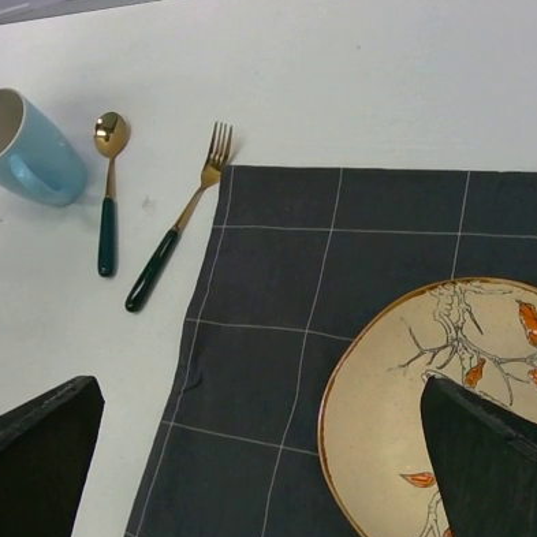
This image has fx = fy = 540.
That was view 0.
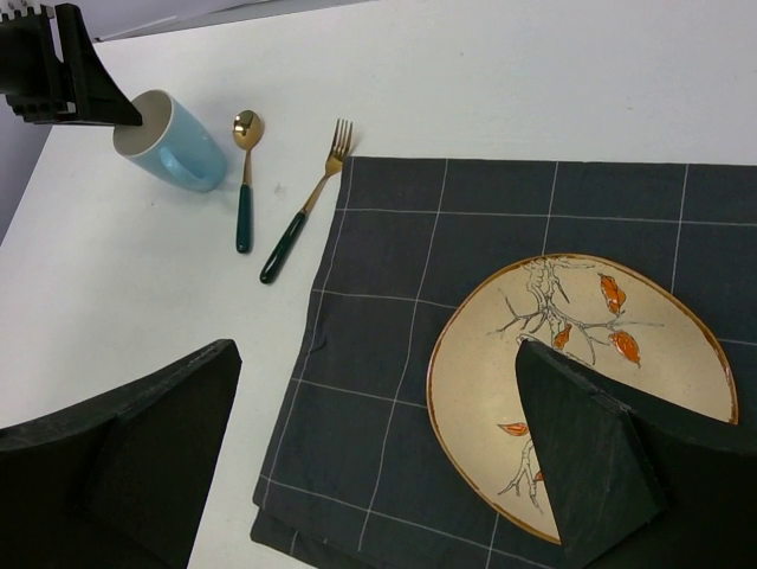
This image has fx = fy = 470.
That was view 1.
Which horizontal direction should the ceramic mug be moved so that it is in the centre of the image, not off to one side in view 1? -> right
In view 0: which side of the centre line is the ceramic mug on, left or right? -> left
